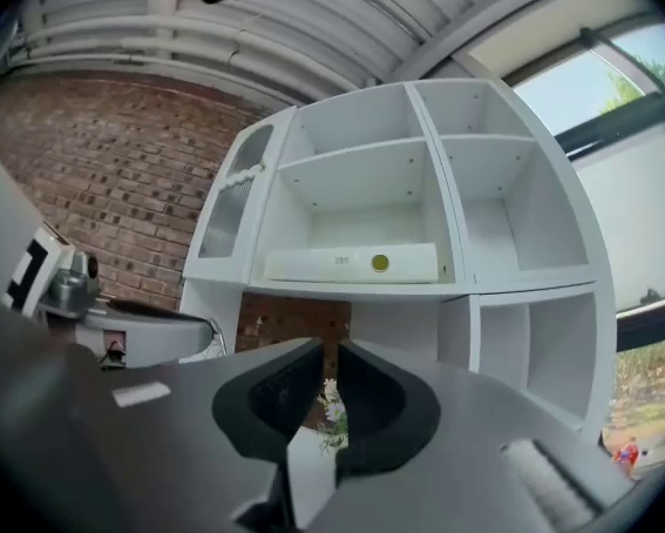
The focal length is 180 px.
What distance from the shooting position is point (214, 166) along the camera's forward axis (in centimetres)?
74.1

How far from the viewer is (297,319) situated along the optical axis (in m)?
0.861

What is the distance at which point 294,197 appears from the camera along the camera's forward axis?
1.697 ft

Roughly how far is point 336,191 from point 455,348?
1.603ft

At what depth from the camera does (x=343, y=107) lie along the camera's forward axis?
476 mm

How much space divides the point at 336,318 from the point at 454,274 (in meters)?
0.814

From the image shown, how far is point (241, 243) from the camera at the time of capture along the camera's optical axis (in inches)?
14.73

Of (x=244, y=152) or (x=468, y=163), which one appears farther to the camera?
(x=244, y=152)

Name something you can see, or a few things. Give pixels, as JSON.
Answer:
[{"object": "shelf", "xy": [518, 278]}]

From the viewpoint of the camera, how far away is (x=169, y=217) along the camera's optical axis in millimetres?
609

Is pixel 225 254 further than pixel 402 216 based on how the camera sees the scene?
No

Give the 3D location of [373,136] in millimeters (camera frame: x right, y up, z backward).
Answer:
(163, 508, -583)

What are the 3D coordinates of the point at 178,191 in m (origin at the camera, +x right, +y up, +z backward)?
(-0.734, 0.341, -0.638)

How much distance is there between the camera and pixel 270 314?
31.29 inches

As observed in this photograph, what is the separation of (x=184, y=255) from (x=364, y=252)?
0.781m

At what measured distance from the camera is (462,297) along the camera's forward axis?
0.797 ft

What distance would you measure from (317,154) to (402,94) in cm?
41.2

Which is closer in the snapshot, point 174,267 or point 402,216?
point 402,216
